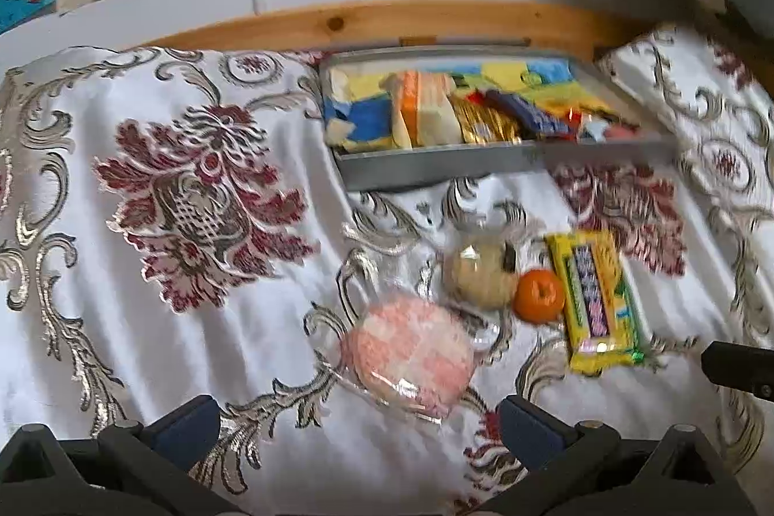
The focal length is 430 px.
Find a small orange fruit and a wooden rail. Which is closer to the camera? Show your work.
Small orange fruit: at (539, 296), depth: about 26.2 cm
Wooden rail: at (412, 22), depth: about 46.9 cm
Compare the depths: 26.2 < 46.9
Closer: small orange fruit
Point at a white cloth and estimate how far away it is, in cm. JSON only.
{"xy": [135, 313], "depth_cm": 21.6}
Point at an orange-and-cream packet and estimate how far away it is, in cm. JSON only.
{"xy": [421, 109], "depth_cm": 32.3}
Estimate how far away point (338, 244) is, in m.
0.297
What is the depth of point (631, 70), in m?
0.423
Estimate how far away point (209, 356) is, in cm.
22.0
